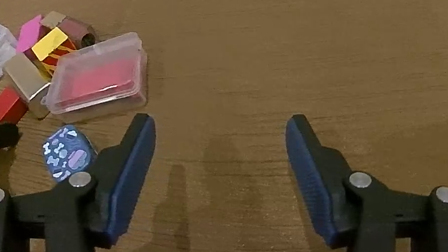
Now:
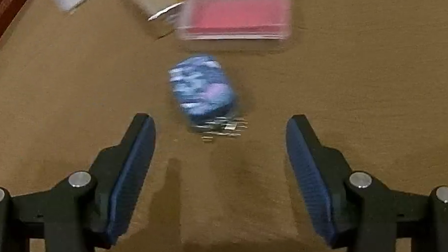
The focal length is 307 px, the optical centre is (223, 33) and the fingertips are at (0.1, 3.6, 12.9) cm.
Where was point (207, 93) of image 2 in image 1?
[69, 161]
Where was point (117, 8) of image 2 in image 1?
[9, 95]
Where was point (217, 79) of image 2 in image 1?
[77, 146]
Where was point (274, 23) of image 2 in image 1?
[127, 81]
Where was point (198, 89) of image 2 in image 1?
[62, 159]
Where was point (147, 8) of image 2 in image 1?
[24, 91]
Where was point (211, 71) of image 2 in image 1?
[72, 140]
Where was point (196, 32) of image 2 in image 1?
[62, 105]
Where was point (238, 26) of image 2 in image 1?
[96, 92]
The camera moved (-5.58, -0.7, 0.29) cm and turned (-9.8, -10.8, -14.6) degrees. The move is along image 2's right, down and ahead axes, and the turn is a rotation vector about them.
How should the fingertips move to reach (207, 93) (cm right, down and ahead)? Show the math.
In image 1: (69, 161)
Lens distortion: too large to triangulate
Depth ≈ 15.3 cm
Right of the camera = (x - centre x) * depth / focal length = (207 - 223) * 15.3 / 307 = -0.8 cm
Down from the camera = (y - centre y) * depth / focal length = (93 - 33) * 15.3 / 307 = 3.0 cm
Offset = (right, down, depth) - fingertips = (-0.8, 3.0, 15.3) - (0.1, 3.6, 12.9) = (-0.9, -0.6, 2.4) cm
Would closing now pinch that exact spot? no
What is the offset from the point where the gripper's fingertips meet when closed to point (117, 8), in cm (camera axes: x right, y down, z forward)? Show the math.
In image 1: (9, 95)
Lens distortion: too large to triangulate
Depth ≈ 24.1 cm
Right of the camera ≈ -8.6 cm
Down from the camera ≈ -2.1 cm
Offset = (right, down, depth) - fingertips = (-8.6, -2.1, 24.1) - (0.1, 3.6, 12.9) = (-8.7, -5.7, 11.2) cm
Would closing now pinch that exact spot? no
